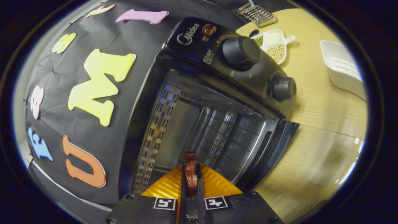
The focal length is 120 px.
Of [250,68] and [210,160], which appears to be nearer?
[250,68]

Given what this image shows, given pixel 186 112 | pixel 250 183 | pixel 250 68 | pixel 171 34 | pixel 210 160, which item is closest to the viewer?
pixel 171 34

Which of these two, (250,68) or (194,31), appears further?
(250,68)

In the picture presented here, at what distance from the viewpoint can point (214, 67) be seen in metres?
0.09

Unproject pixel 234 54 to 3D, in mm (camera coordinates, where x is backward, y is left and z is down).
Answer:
(-84, -30, -53)

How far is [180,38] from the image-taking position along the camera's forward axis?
7.4 cm

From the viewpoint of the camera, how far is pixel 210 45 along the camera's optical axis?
0.270ft

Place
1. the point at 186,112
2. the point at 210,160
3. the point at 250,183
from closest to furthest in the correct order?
the point at 250,183 < the point at 210,160 < the point at 186,112

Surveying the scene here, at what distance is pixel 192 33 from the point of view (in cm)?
7.6

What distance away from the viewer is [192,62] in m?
0.08

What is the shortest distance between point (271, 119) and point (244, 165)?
3.29 inches

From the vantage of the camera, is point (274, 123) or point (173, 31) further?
point (274, 123)

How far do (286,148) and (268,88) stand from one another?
0.380ft

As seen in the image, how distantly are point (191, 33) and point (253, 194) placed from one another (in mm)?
148

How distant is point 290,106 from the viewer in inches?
5.34

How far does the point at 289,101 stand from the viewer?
132mm

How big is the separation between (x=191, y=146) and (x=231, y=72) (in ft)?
0.83

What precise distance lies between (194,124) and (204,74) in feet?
0.80

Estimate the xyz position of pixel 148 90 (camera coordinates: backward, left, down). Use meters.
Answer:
(-0.079, 0.036, -0.018)

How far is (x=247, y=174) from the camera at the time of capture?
0.461 ft

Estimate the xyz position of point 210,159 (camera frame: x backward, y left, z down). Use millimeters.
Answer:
(-219, -23, 108)

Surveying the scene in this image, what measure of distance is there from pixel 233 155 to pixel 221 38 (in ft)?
0.60

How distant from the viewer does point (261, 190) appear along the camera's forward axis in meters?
0.13
